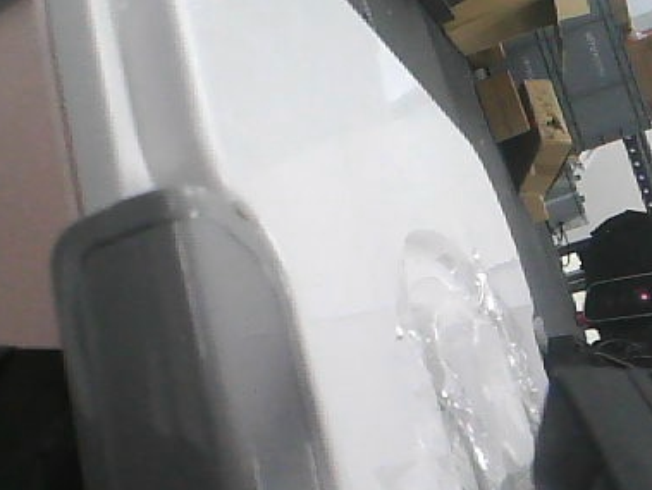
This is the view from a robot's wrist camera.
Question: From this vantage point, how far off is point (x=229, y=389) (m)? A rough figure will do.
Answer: 0.09m

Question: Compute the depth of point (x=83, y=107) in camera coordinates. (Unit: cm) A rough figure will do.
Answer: 11cm

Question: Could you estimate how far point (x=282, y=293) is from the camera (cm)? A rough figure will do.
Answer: 12cm

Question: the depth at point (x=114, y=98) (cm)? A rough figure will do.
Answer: 11cm

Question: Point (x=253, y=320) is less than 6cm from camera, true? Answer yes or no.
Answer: no

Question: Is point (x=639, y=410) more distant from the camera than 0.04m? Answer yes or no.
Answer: yes

